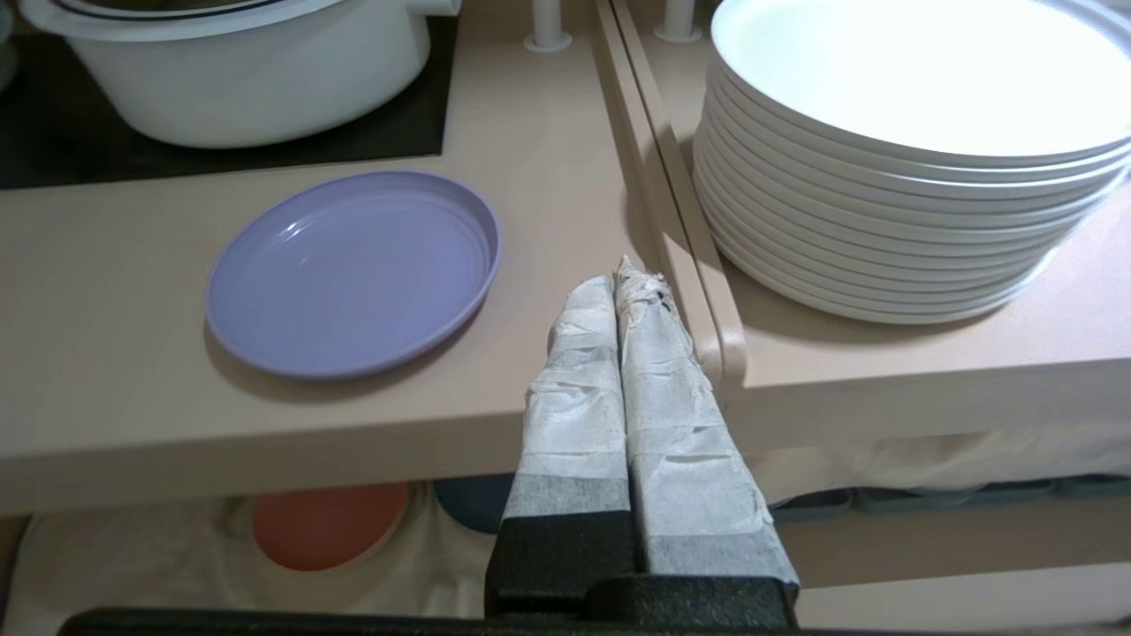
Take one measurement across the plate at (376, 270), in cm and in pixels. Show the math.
Physical size ≈ 19.1 cm
Edge pixels: (206, 313), (500, 240)
Size in pixels = √((500 - 206)² + (313 - 240)²) = 303 px
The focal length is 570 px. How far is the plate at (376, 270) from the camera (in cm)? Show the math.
Distance = focal length × physical size / size in pixels = 570 × 19.1 / 303 = 35.9 cm
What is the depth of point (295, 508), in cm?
72.2
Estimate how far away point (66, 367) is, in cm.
35.8
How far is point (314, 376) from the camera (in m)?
0.331
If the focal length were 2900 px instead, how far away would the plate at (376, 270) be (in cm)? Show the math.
Distance = focal length × physical size / size in pixels = 2900 × 19.1 / 303 = 182.8 cm
